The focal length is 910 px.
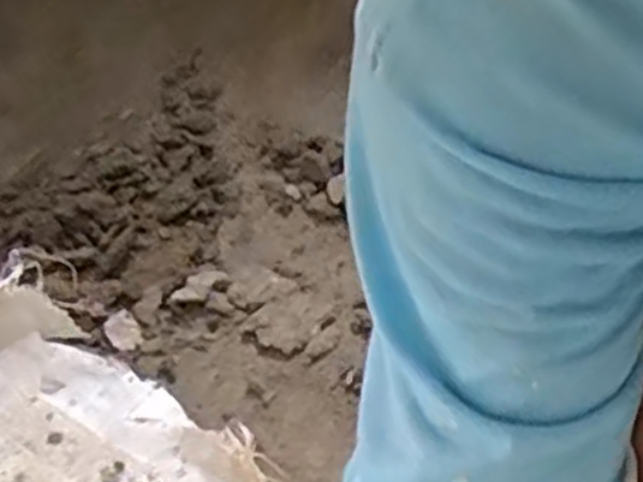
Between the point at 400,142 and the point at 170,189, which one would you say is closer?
the point at 400,142

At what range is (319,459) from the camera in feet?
2.302

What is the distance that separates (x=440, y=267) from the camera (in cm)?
27.2

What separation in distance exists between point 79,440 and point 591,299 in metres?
0.545

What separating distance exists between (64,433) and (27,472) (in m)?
0.041

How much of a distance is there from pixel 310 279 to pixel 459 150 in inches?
24.03

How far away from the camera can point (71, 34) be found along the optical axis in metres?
1.213

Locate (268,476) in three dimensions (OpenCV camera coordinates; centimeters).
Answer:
(-3.7, 16.5, 63.3)

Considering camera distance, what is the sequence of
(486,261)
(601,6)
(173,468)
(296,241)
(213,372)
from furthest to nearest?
(296,241)
(213,372)
(173,468)
(486,261)
(601,6)

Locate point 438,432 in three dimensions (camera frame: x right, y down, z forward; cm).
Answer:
(3.9, 6.5, 30.3)

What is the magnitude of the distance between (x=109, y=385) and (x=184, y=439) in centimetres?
8.6

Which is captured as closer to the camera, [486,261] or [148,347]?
[486,261]

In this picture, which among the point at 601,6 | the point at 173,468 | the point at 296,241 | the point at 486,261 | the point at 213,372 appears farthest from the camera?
the point at 296,241

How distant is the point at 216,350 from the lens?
31.07 inches

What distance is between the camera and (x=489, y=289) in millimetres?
264

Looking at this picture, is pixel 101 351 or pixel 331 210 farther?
pixel 331 210

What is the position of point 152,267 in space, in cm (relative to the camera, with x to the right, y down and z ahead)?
(-15.3, 2.5, 83.7)

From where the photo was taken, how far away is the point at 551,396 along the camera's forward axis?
0.276 metres

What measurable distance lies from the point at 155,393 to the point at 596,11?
1.955 ft

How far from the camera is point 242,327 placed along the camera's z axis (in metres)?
0.805

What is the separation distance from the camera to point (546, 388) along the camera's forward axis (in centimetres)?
27.6

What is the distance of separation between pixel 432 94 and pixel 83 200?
2.192 feet

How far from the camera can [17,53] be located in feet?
3.826
